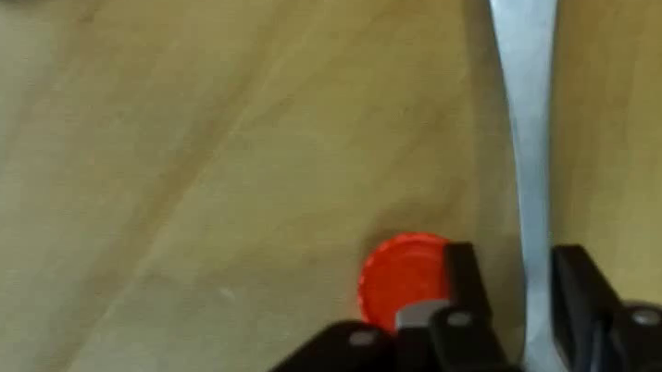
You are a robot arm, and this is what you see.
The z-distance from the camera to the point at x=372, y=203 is 7.2 in.
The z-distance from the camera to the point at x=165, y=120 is 7.6 in.
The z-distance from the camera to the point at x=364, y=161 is 7.3 in.
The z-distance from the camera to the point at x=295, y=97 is 7.5 in.
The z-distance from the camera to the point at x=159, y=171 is 7.5 in.
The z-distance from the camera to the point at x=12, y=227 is 7.5 in.
